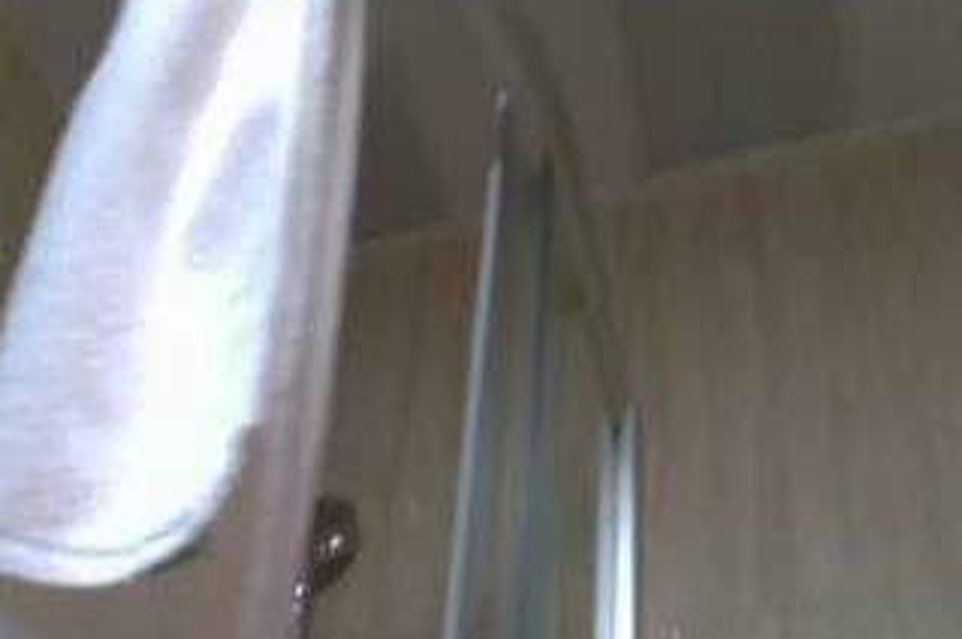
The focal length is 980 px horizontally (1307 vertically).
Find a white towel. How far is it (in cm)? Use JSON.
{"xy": [152, 311], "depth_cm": 49.4}
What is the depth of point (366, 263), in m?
1.636
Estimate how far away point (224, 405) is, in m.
0.443
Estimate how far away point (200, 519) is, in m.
0.402
